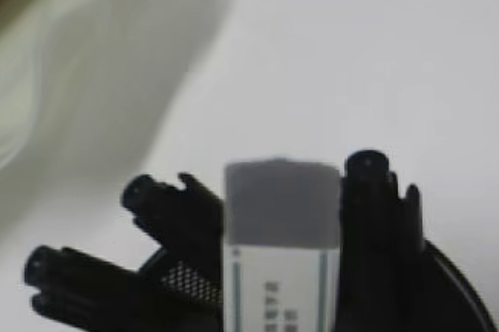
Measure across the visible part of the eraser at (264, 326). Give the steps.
Actual size ~ 1.5 cm
Edges: (224, 326), (331, 326)
Apparent size = 331 - 224 = 107 px
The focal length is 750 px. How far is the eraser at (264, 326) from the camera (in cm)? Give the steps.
Distance from the camera = focal length * actual size / apparent size = 750 * 1.5 / 107 = 10.5 cm
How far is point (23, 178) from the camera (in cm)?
27.9
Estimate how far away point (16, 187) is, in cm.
27.9
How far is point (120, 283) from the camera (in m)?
0.135
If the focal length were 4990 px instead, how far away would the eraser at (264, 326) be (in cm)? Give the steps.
Distance from the camera = focal length * actual size / apparent size = 4990 * 1.5 / 107 = 70.0 cm
